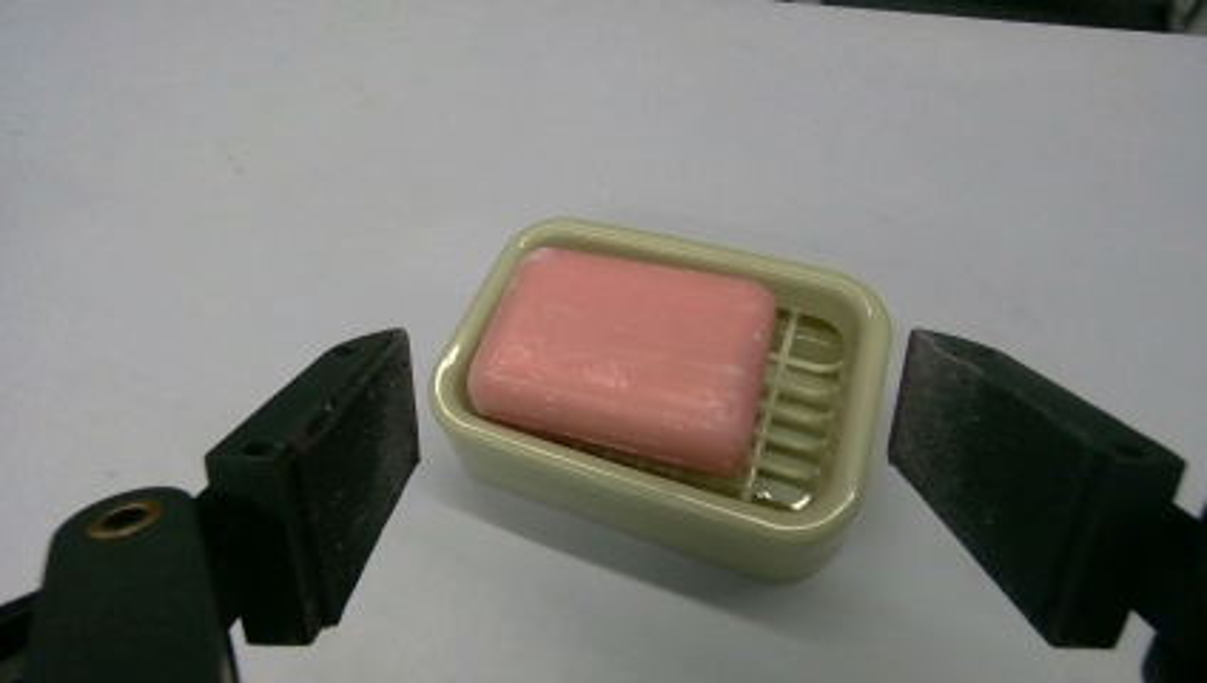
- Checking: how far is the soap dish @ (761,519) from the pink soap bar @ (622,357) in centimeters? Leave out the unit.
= 5.2
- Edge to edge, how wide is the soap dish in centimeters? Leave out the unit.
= 11.9
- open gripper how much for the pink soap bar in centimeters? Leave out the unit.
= 5.3
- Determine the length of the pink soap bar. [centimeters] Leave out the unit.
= 7.5
